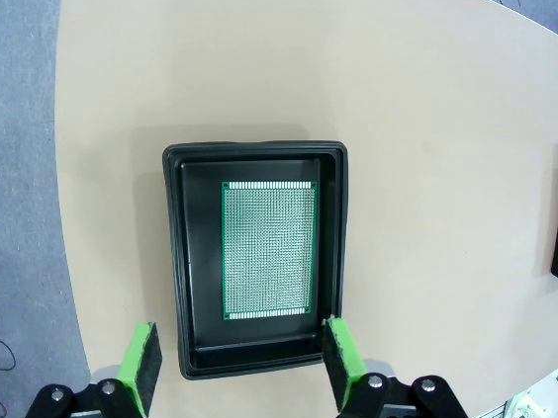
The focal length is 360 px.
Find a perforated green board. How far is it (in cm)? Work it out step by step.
Position in the image: (268, 217)
Edge pixels: (224, 250), (314, 250)
Apparent size = 314 - 224 = 90 px
True size ≈ 7.8 cm
Depth = focal length · true size / apparent size = 360 · 7.8 / 90 = 31.2 cm
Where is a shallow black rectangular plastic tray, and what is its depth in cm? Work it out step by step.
Position in the image: (216, 347)
Edge pixels: (173, 262), (343, 249)
Apparent size = √((343 - 173)² + (262 - 249)²) = 170 px
True size ≈ 13.4 cm
Depth = focal length · true size / apparent size = 360 · 13.4 / 170 = 28.4 cm
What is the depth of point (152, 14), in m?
0.246
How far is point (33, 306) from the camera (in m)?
1.137
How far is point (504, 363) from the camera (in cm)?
40.4
